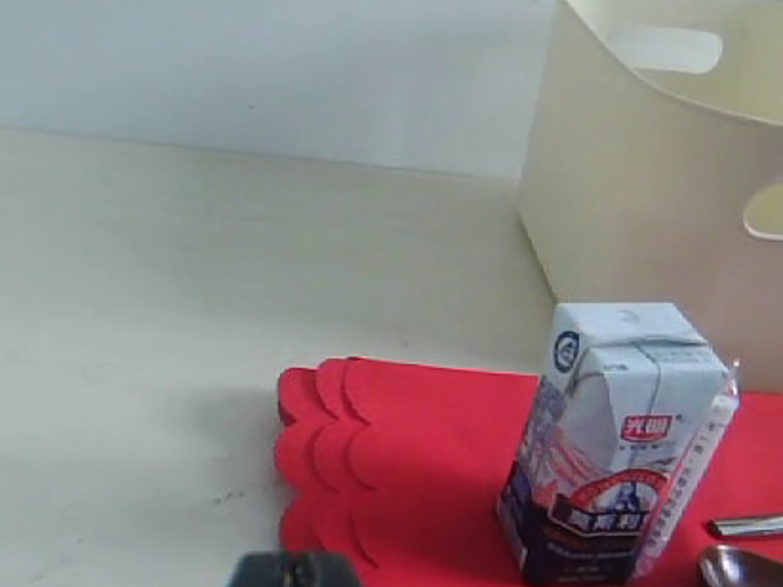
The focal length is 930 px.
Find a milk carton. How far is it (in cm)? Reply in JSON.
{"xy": [631, 380], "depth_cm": 29.1}
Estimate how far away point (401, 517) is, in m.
0.372
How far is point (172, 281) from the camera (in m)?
0.526
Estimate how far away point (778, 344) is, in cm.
45.0
